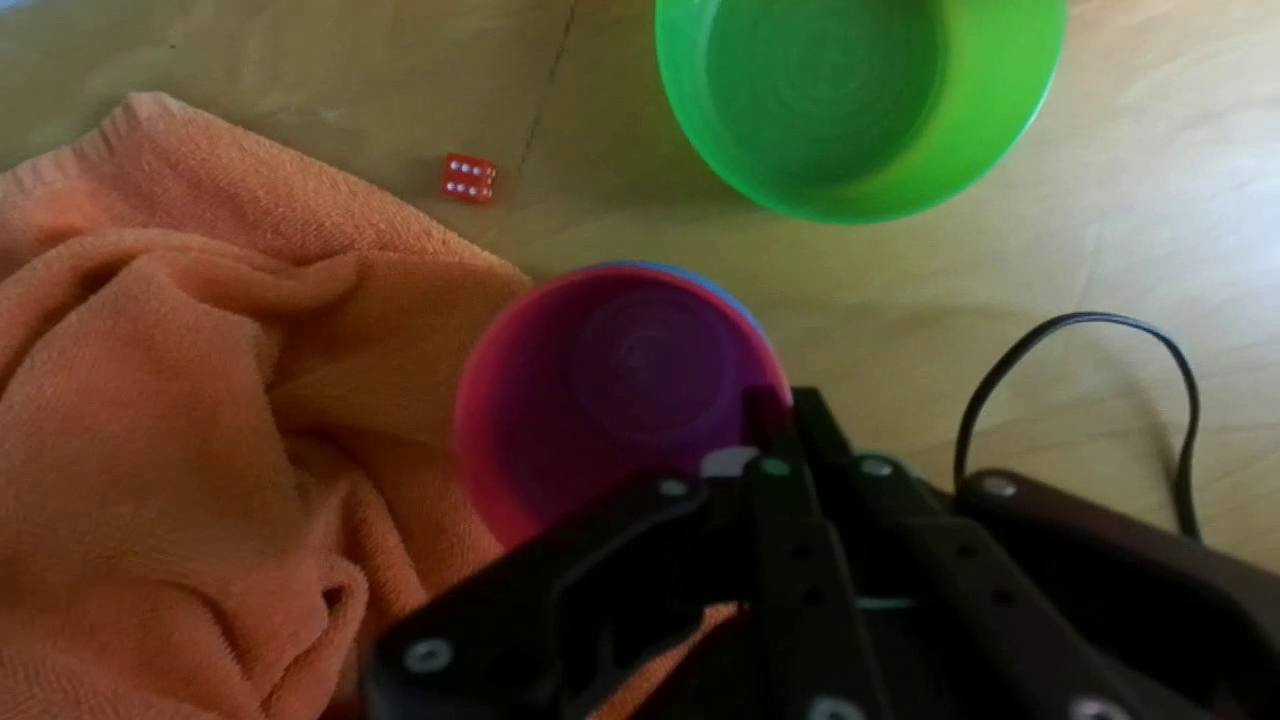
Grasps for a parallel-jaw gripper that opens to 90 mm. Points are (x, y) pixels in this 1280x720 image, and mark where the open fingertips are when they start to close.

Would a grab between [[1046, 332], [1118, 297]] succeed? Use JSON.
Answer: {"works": false, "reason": "finger_hits_object"}

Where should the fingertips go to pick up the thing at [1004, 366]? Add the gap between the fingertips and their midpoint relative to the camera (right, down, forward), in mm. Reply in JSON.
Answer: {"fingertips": [[1078, 352], [1086, 277]], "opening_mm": 27, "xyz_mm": [154, -17, 259]}

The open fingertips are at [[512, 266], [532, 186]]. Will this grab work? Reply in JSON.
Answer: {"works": false, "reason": "misses"}

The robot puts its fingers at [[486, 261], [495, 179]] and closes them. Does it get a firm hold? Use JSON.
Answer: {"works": false, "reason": "finger_hits_object"}

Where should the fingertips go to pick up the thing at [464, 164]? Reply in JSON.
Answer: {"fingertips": [[423, 173], [524, 189]]}

